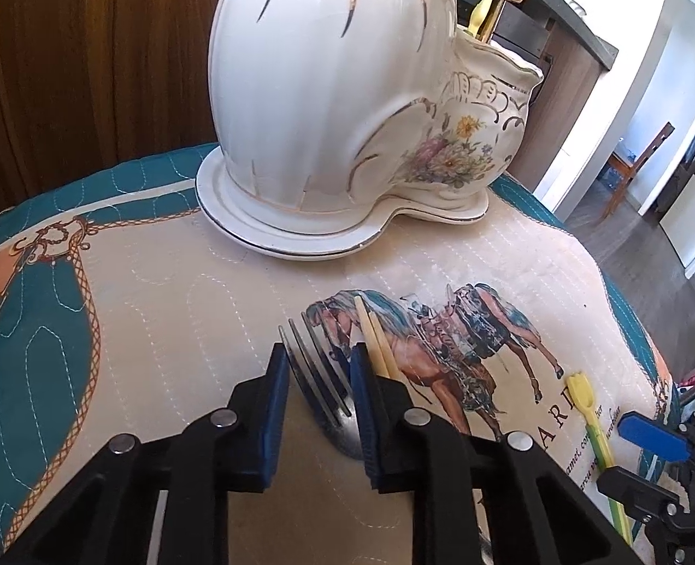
please estimate depth for pixel column 105, row 141
Around 11.8in
Determine whether pixel column 394, row 76 is positioned at a distance of less than 1in from the camera. Reply YES or NO.
NO
What distance separates pixel column 469, row 211 from the camera?
Around 7.7in
dist pixel column 458, row 215 to pixel column 541, row 412?
Around 4.7in
